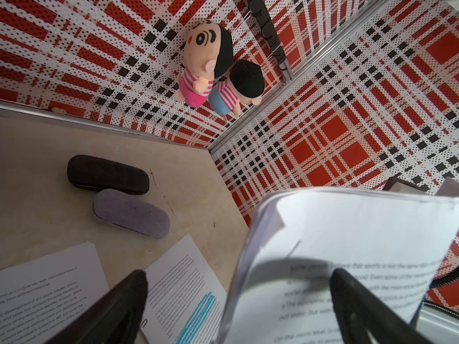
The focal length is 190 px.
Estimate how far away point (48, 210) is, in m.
0.31
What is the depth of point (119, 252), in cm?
36.2
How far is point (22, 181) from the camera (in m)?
0.30
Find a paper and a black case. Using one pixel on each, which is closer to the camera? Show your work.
Paper: pixel (21, 302), depth ≈ 24.1 cm
Black case: pixel (94, 173), depth ≈ 37.1 cm
Compare the depths: 24.1 < 37.1
Closer: paper
